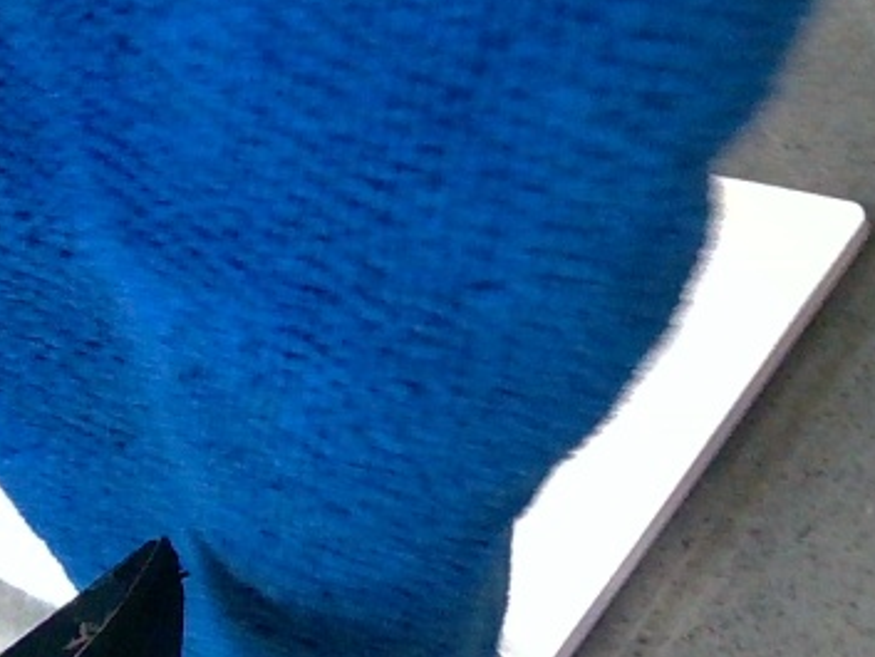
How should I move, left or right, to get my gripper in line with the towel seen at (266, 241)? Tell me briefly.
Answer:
Left.
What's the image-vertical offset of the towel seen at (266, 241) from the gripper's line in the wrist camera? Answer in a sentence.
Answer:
That's 1.6 inches up, gripper frame.
